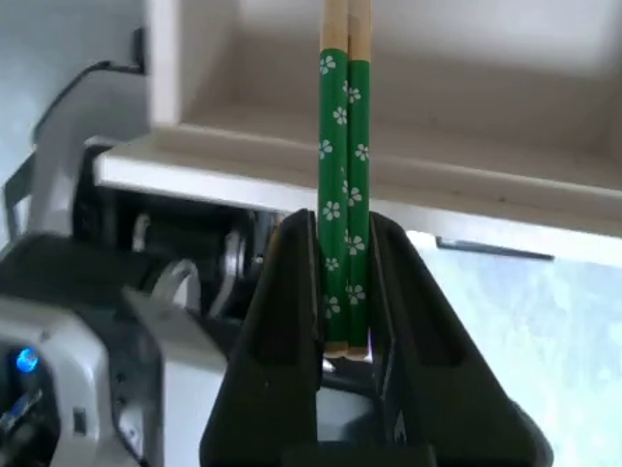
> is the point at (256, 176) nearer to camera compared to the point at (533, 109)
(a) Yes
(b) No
(a) Yes
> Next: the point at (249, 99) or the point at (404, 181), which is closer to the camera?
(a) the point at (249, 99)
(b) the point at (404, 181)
(b) the point at (404, 181)
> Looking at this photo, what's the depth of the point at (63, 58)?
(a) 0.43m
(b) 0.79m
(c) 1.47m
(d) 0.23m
(b) 0.79m
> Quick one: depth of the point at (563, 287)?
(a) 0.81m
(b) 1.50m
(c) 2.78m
(a) 0.81m
